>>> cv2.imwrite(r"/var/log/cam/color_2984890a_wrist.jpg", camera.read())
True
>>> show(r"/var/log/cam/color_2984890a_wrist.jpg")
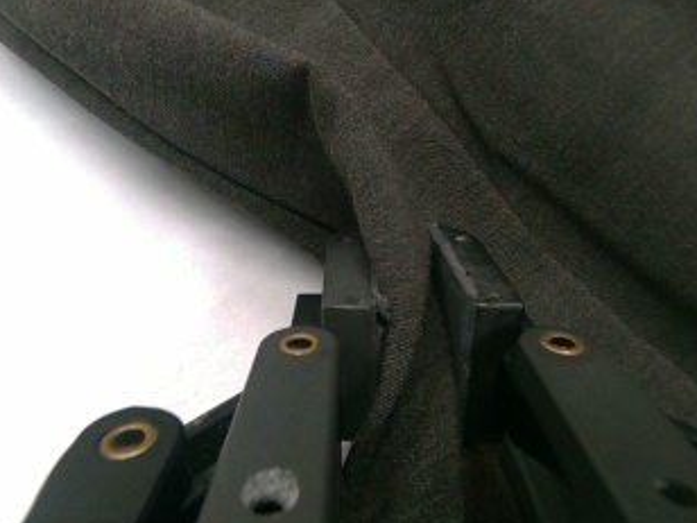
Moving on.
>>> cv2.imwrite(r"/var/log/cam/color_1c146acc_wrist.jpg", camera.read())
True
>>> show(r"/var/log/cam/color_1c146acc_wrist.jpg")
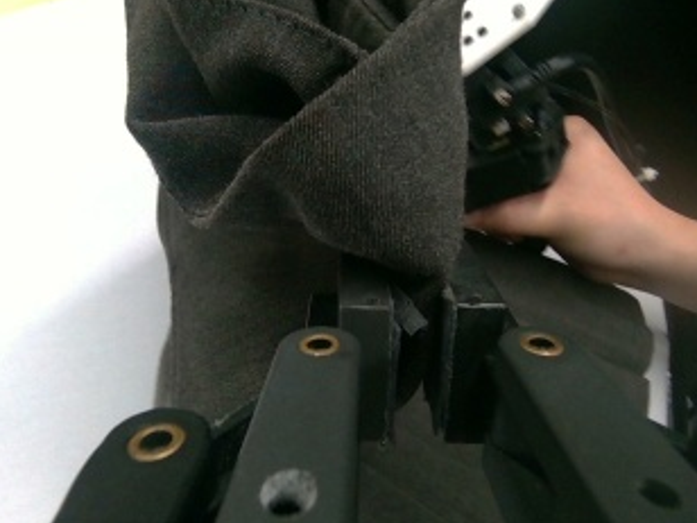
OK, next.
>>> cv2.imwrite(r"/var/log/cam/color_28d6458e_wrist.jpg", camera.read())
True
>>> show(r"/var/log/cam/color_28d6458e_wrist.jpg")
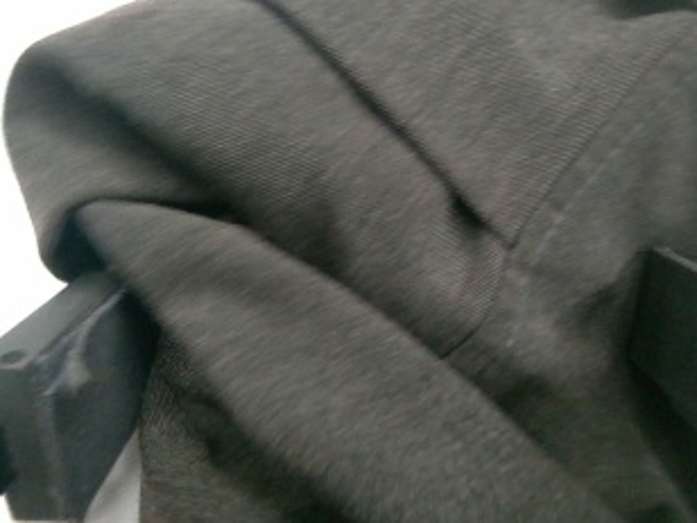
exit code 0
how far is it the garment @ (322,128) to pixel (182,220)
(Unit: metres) 0.028 m
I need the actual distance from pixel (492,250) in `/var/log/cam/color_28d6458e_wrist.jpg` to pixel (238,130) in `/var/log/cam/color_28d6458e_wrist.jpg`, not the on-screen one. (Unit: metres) 0.048 m
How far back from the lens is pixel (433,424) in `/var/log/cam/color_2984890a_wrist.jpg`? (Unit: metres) 0.080 m
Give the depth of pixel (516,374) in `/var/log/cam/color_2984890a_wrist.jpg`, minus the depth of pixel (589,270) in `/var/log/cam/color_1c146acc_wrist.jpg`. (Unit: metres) -0.215 m
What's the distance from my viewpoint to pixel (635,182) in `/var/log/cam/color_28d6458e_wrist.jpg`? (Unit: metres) 0.090 m
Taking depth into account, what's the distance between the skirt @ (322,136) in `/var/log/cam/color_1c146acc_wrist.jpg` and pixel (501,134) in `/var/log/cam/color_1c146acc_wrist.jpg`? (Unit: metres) 0.190 m
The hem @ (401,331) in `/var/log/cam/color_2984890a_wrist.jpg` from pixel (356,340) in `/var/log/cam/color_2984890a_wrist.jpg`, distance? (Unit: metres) 0.009 m
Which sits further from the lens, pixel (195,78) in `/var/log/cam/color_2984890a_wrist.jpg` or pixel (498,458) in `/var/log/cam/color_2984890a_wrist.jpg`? pixel (195,78) in `/var/log/cam/color_2984890a_wrist.jpg`
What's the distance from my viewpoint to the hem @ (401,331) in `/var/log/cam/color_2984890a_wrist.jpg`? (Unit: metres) 0.082 m
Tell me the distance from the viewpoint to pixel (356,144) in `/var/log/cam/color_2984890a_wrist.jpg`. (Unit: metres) 0.099 m
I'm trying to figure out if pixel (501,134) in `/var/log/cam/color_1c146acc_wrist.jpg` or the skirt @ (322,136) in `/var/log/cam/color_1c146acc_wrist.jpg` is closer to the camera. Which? the skirt @ (322,136) in `/var/log/cam/color_1c146acc_wrist.jpg`
